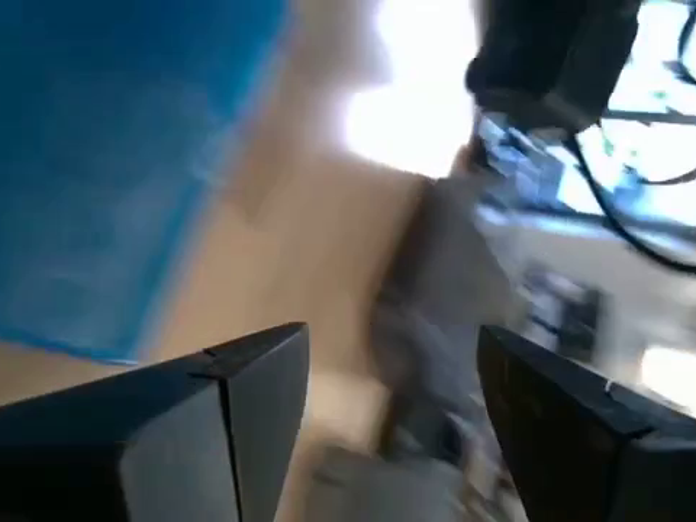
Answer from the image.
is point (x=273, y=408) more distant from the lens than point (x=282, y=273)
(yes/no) no
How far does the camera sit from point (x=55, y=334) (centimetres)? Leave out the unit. 12.1
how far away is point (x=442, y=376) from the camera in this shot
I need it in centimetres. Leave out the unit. 37.8
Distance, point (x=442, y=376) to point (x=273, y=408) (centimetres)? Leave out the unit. 31.9
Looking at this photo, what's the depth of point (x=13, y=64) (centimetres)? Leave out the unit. 10.1
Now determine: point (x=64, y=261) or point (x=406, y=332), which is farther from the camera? point (x=406, y=332)
